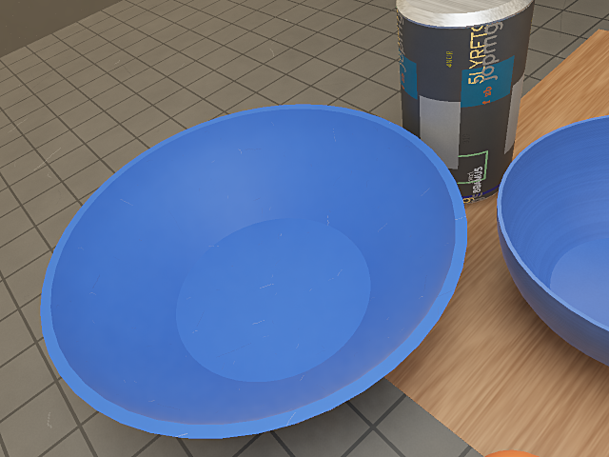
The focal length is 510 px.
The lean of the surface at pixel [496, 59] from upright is 0°.
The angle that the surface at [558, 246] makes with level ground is 47°.
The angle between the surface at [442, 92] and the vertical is 0°.
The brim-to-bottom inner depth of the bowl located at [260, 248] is 5.4 centimetres.
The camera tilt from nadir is 45°.
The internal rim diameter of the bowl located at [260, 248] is 20.2 centimetres.
